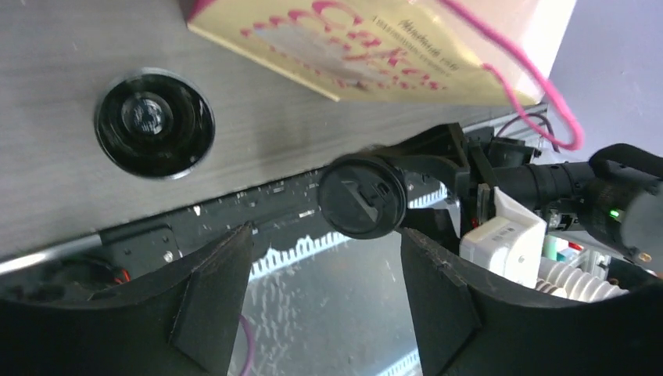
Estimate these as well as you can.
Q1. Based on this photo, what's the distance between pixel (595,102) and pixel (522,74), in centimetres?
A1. 62.1

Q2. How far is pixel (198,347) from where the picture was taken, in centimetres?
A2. 8.7

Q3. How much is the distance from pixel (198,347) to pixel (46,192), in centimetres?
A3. 34.6

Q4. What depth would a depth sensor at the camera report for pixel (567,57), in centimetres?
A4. 70.4

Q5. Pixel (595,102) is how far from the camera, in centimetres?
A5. 68.7

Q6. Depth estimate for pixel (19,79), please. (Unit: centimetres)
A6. 29.8

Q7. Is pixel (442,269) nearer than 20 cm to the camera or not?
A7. Yep.

